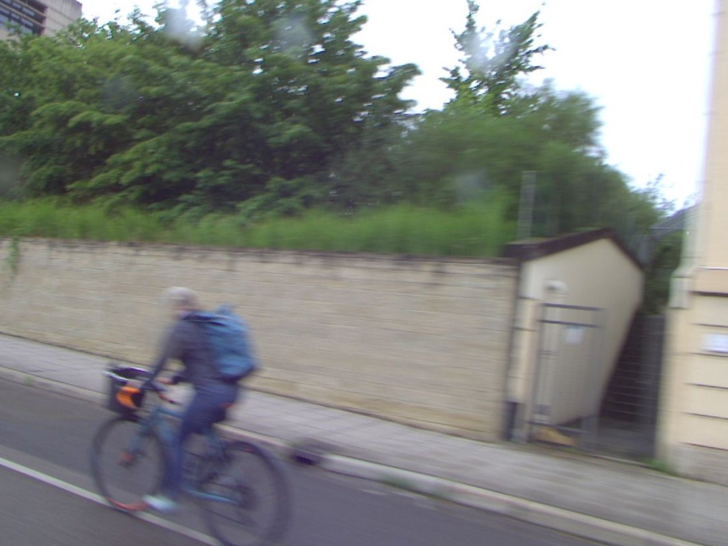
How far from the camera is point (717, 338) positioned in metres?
8.92

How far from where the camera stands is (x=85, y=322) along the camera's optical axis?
43.9 feet

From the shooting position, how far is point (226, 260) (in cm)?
1202

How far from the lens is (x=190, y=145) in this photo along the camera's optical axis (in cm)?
1591

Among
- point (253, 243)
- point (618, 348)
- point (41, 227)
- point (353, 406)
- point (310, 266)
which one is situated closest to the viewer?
point (353, 406)

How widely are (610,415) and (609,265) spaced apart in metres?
3.30

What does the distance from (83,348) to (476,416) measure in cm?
848

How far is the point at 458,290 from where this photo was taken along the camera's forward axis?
32.8 feet

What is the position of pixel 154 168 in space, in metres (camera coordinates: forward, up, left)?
(15.22, 2.39, 5.01)

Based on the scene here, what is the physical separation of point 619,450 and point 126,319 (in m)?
9.41

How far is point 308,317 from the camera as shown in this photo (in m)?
11.0

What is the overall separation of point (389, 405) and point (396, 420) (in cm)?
26

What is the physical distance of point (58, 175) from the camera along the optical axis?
18.0 metres

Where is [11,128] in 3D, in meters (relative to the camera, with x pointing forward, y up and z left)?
(21.62, 4.76, 12.09)

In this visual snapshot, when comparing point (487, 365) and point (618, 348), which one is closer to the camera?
point (487, 365)

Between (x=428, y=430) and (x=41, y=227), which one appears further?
(x=41, y=227)

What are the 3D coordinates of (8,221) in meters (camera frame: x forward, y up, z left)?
(15.49, 1.25, 8.79)

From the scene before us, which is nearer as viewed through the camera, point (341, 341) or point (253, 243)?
point (341, 341)

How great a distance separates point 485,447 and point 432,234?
11.3 feet

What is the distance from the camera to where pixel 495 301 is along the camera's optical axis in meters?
9.75

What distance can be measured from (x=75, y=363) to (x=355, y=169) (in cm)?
707

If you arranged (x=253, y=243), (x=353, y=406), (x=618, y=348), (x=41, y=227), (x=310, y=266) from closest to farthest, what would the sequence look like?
1. (x=353, y=406)
2. (x=310, y=266)
3. (x=253, y=243)
4. (x=41, y=227)
5. (x=618, y=348)

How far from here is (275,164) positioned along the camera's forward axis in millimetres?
17243
